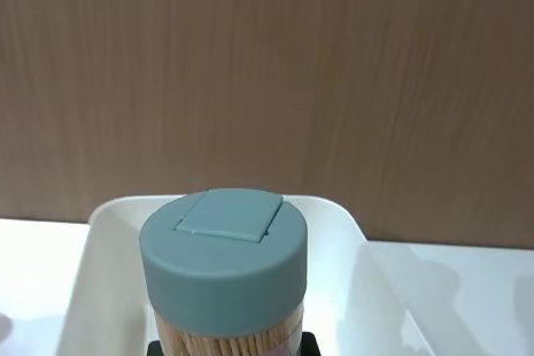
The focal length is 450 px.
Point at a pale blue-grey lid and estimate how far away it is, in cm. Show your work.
Pixel: (225, 252)
Endpoints: (142, 262), (306, 262)
Size in pixels = 306 - 142 = 164 px
True size ≈ 4.2 cm
Distance = focal length × true size / size in pixels = 450 × 4.2 / 164 = 11.5 cm
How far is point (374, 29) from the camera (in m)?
0.39
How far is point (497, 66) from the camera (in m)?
0.40
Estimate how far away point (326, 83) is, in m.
0.41
